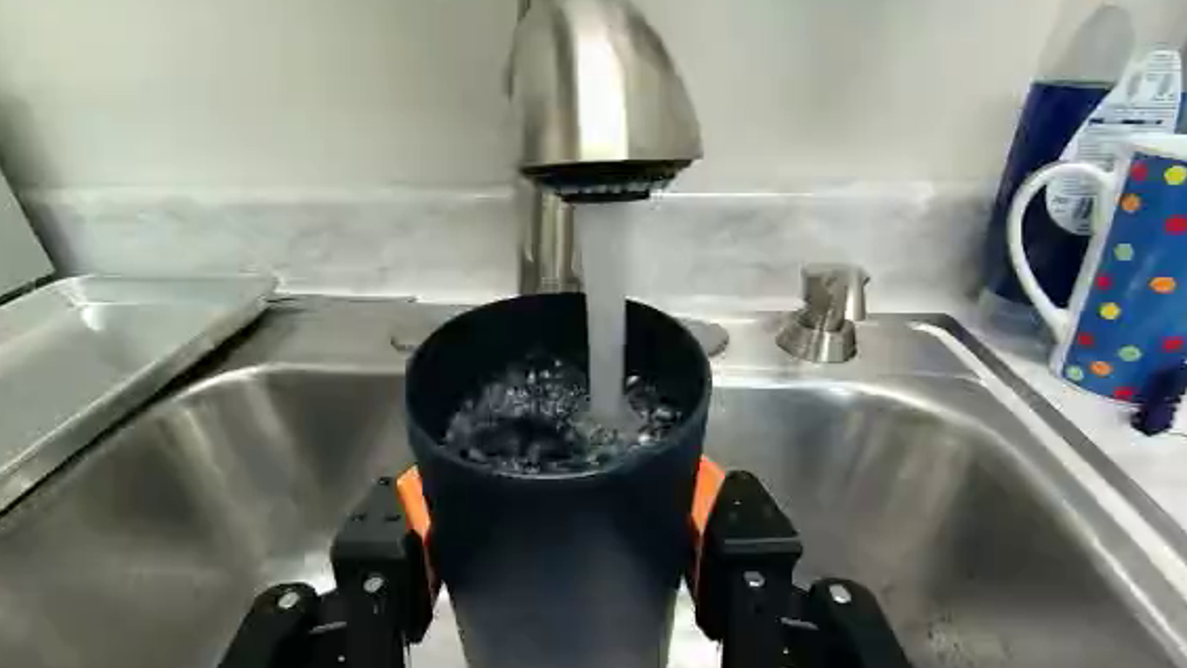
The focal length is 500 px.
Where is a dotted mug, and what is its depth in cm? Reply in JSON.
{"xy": [1135, 318], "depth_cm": 27.7}
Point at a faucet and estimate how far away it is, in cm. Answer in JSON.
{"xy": [608, 124], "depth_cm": 12.0}
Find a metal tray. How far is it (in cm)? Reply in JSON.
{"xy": [57, 370], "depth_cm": 39.0}
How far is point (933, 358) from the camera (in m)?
0.351
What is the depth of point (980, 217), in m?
0.385
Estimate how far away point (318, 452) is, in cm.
40.9
